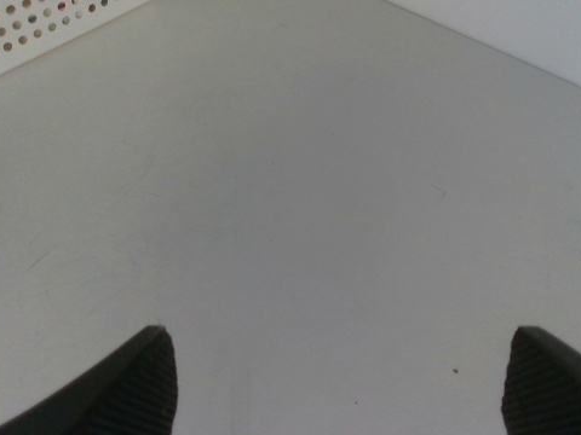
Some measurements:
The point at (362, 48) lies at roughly 58.2 centimeters from the camera.
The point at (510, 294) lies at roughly 38.9 centimeters from the camera.
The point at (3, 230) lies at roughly 44.0 centimeters from the camera.
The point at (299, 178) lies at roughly 46.7 centimeters from the camera.
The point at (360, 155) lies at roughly 48.2 centimeters from the camera.
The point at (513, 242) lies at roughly 41.8 centimeters from the camera.
